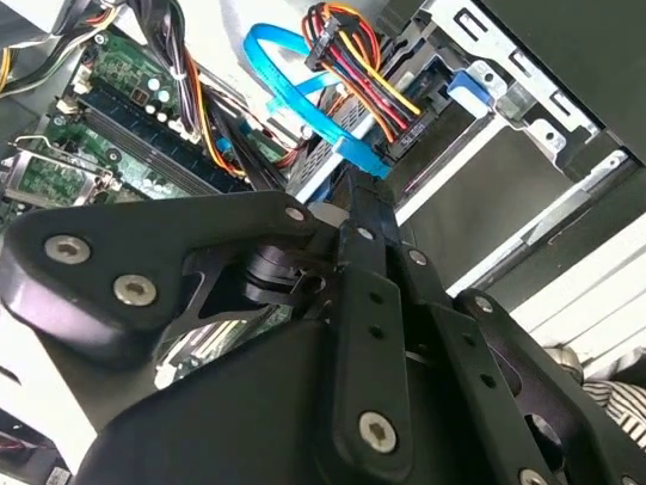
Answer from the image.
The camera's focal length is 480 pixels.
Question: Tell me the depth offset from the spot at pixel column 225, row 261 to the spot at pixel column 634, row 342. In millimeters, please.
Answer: 356 millimeters, approximately.

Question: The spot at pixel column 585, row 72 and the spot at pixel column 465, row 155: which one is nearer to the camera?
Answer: The spot at pixel column 585, row 72 is closest.

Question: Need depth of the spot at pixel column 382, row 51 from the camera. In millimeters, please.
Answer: I'd estimate 258 millimeters.

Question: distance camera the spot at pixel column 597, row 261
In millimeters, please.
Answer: It's about 406 millimeters away.

